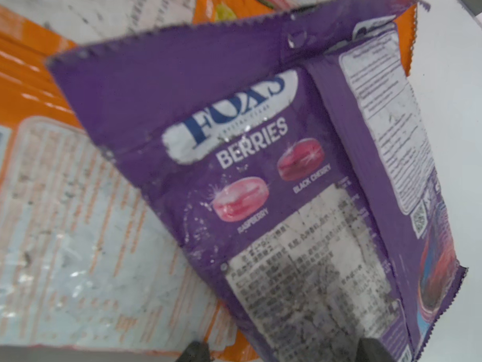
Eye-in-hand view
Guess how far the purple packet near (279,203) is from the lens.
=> 8.0 centimetres
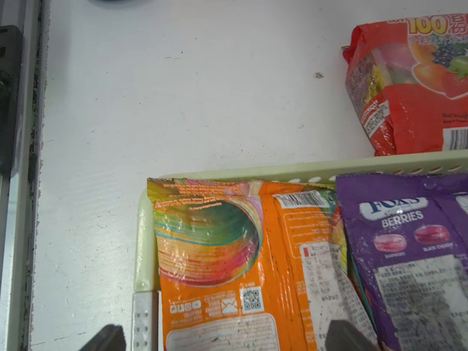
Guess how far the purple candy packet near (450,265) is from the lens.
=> 14.1 centimetres
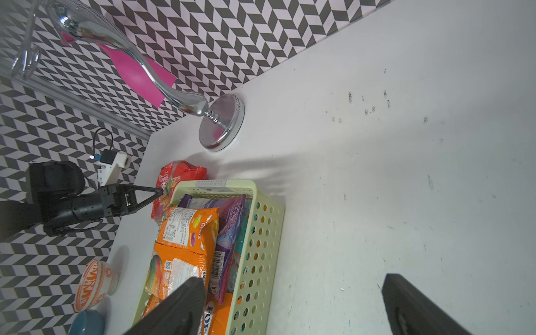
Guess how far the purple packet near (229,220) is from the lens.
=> 28.6 centimetres
